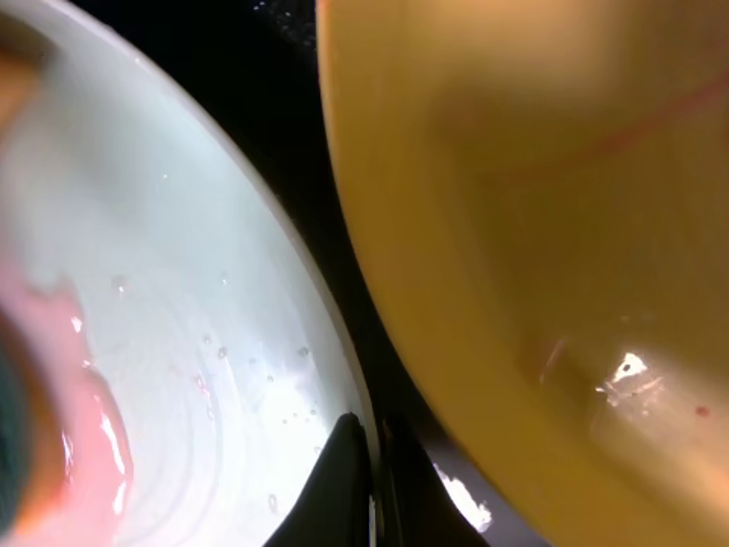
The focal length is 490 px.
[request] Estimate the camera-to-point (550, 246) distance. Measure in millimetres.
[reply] ~82 mm.
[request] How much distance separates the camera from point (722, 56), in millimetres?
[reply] ~71 mm.
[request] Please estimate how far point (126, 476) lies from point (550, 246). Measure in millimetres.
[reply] ~109 mm.
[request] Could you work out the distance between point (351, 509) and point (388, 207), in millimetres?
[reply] ~47 mm.
